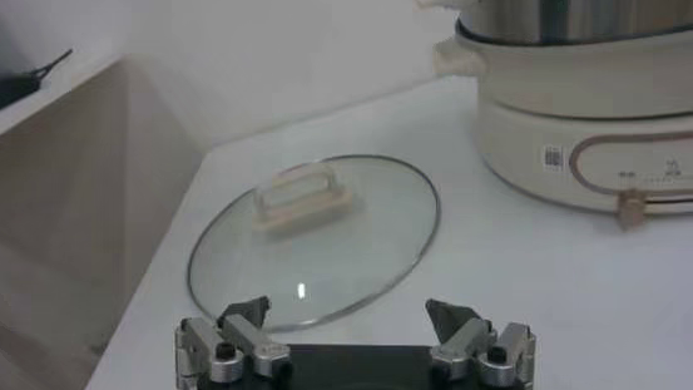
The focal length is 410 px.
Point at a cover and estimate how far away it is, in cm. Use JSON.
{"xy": [313, 238], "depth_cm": 42.5}
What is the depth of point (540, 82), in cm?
30.9
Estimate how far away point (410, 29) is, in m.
0.645
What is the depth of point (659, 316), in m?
0.261
